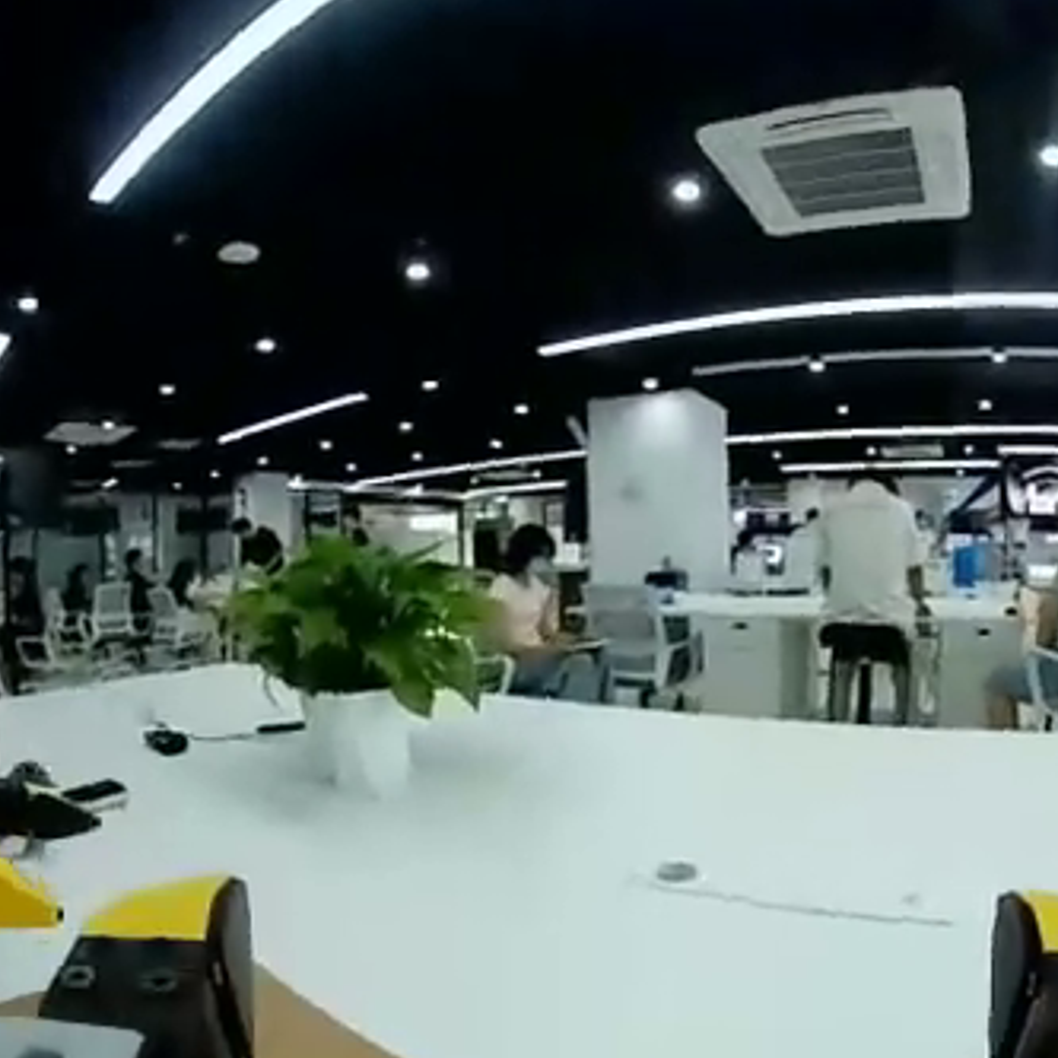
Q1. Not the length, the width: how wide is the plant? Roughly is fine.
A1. About 18 centimeters.

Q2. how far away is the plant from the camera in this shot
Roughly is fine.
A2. About 76 centimeters.

